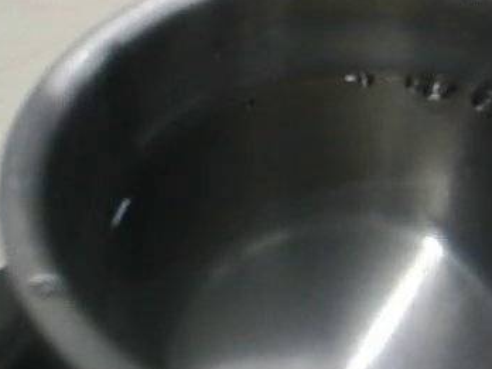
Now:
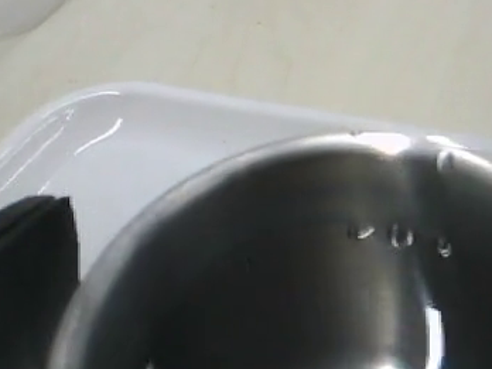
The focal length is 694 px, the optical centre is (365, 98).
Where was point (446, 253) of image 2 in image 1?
moved
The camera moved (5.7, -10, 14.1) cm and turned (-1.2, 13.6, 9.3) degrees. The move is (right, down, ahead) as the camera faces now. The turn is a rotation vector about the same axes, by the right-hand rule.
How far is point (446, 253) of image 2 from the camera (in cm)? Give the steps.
In image 1: it moved, so can't triangulate
Depth: about 11.5 cm
